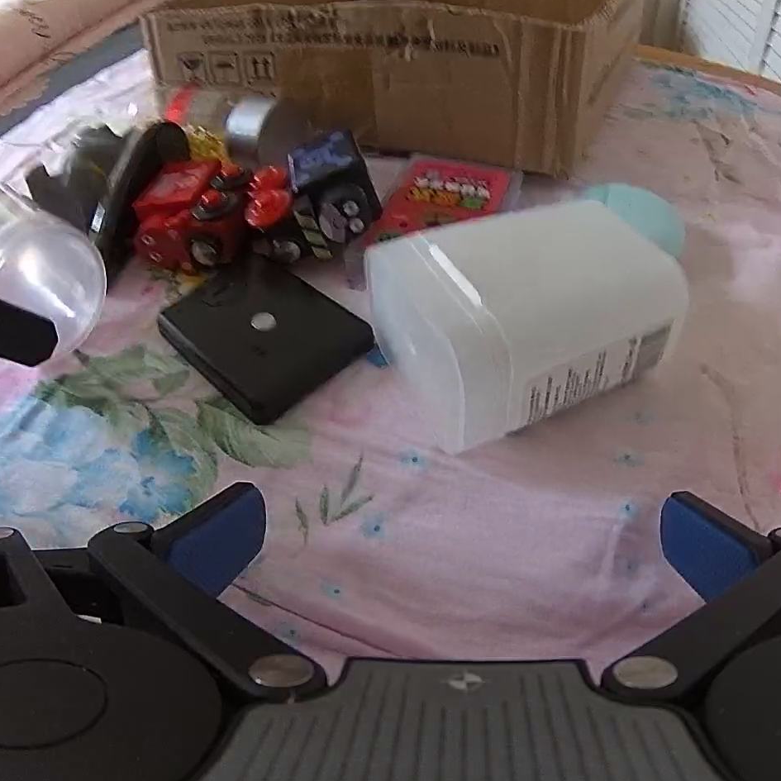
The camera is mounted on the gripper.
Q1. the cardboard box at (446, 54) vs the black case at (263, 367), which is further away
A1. The cardboard box

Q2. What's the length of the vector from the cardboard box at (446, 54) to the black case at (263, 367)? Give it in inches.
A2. 6 inches

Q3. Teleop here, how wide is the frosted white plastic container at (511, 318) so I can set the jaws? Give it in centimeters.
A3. 6 centimeters

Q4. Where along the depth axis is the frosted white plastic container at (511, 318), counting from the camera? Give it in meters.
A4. 0.16 meters

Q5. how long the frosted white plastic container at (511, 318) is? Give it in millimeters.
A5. 93 millimeters

